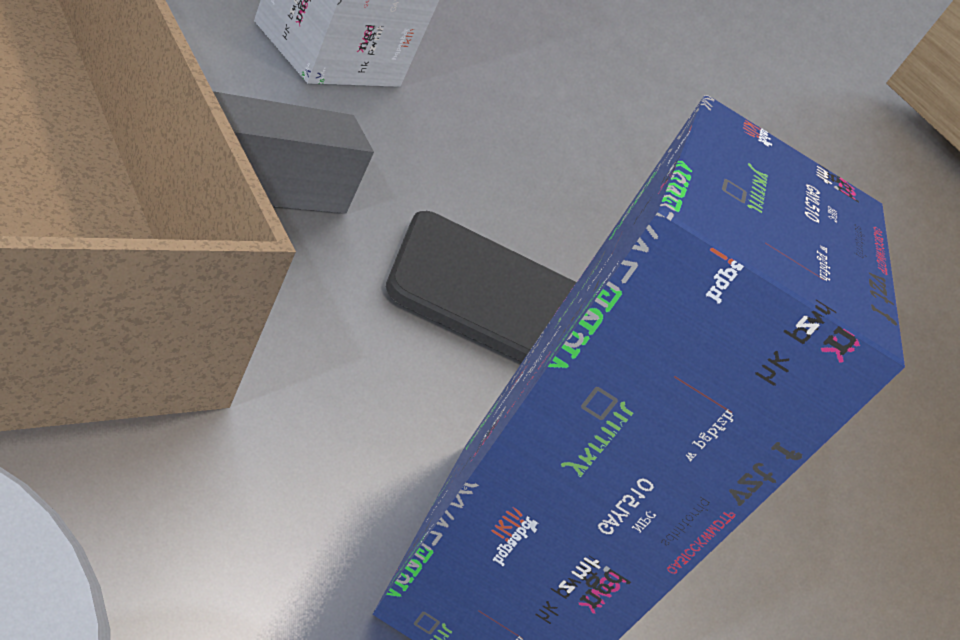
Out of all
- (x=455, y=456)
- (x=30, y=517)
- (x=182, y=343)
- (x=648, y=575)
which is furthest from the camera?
(x=455, y=456)

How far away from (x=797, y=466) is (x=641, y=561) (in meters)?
0.052

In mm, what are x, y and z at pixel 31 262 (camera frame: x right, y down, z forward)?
(-116, -15, 234)

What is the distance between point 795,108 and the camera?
94.2 centimetres

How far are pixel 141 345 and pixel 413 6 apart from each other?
317 mm

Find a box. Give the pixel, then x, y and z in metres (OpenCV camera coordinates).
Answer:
(661, 395), at (0.043, 0.018, 0.212)

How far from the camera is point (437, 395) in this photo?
1.228 feet

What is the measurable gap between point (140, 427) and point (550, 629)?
14.8 centimetres

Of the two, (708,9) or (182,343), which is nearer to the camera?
(182,343)

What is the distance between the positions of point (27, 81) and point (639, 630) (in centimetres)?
34.6

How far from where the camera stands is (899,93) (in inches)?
45.06

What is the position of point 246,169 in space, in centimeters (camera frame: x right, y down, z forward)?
(-7.7, -5.0, 29.7)

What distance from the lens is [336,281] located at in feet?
1.308

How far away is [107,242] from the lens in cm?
24.5

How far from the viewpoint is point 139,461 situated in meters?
0.289

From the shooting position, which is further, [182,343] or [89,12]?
[89,12]

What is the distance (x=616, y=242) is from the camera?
24.6 centimetres

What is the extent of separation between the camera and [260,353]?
34.7cm
